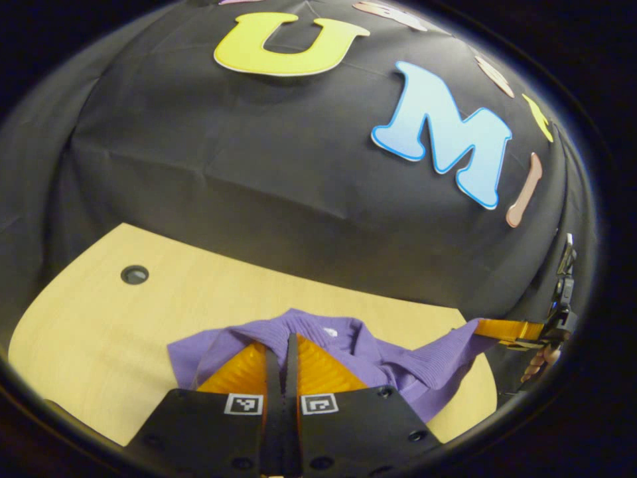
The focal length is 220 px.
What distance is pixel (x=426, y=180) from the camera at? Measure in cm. 42.2 cm
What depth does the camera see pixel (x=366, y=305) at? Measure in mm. 494 mm
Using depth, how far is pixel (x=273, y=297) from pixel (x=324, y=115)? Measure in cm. 43.7 cm
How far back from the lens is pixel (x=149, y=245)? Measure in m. 0.361 m
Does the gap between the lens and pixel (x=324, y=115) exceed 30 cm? yes
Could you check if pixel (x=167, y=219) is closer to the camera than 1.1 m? yes
